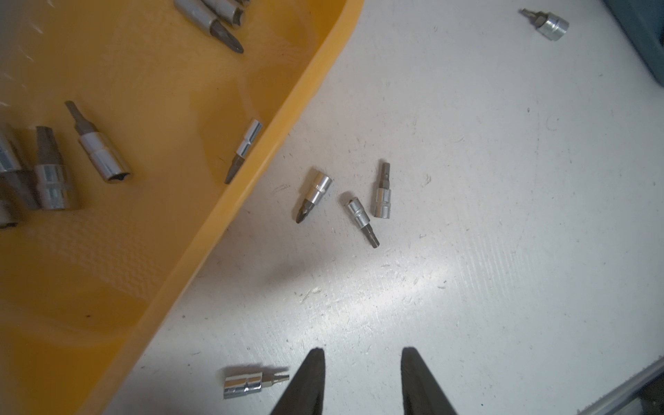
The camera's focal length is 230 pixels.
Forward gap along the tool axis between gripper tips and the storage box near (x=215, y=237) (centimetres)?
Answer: 0.7 cm
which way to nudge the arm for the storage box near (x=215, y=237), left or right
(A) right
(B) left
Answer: B
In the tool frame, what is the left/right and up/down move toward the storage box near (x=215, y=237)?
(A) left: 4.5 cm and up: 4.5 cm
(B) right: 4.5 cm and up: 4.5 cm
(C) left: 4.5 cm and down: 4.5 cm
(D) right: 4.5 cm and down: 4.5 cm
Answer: A
